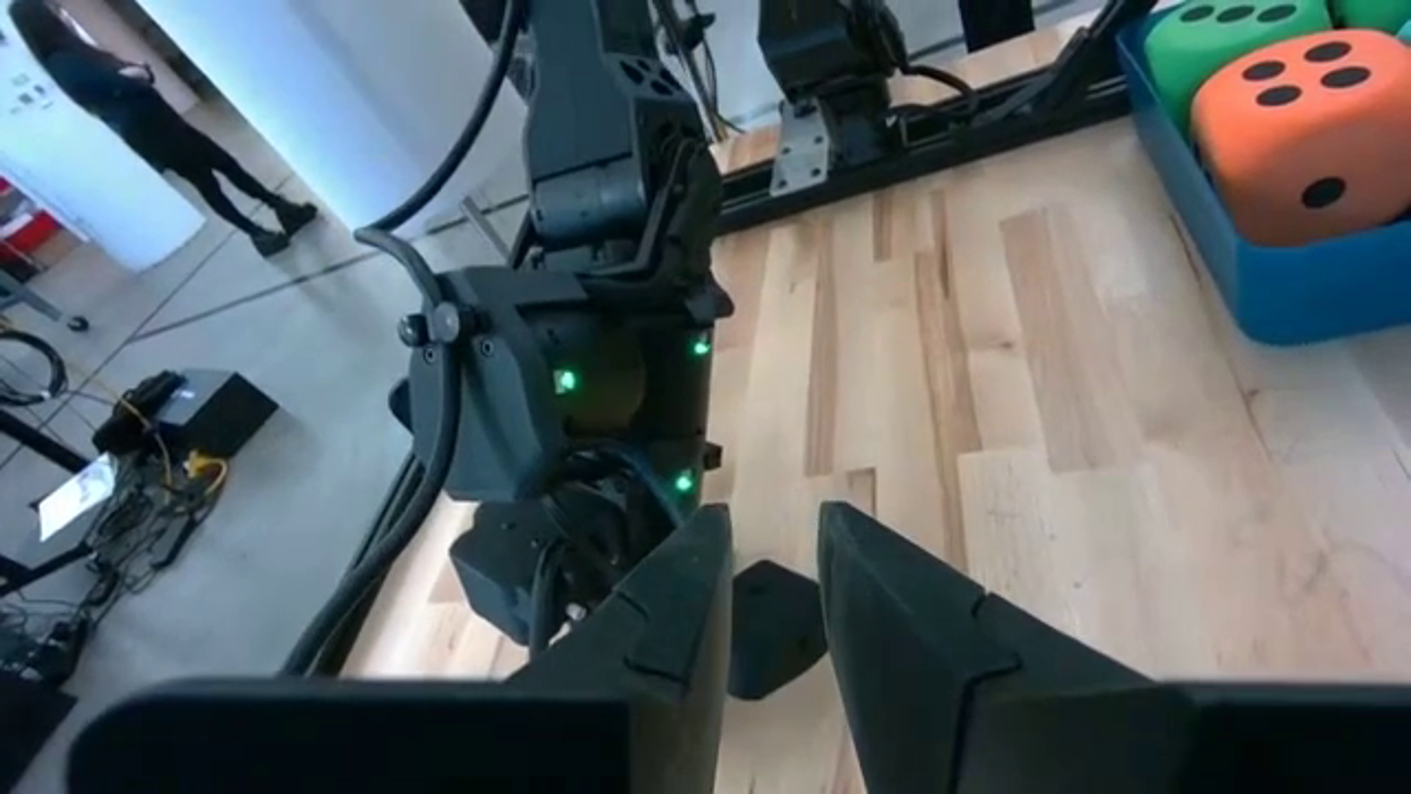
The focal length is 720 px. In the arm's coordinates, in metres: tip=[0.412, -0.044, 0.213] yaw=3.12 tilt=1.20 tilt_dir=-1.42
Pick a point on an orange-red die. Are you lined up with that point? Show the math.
Orange-red die: pixel (1301, 113)
Where the gripper would land, going straight down: below the image
Offset right in the image ≈ 0.224 m
Offset up in the image ≈ 0.262 m
Image right, in the arm's axes = (cos(yaw), sin(yaw)) = (cos(3.12), sin(3.12)) = (-1.000, 0.022)
Image up, in the arm's axes = (-sin(yaw), cos(yaw)) = (-0.022, -1.000)
Move = offset right * image right + offset up * image up = 0.224 * (-1.000, 0.022) + 0.262 * (-0.022, -1.000) = (-0.230, -0.257) m
Goal = tip + move = (0.412, -0.044) + (-0.230, -0.257) = (0.182, -0.301) m
Distance to move = sqrt((-0.230)^2 + (-0.257)^2) = 0.345 m
Lined up (within 0.02 m)? 0.345 >= 0.02, so no
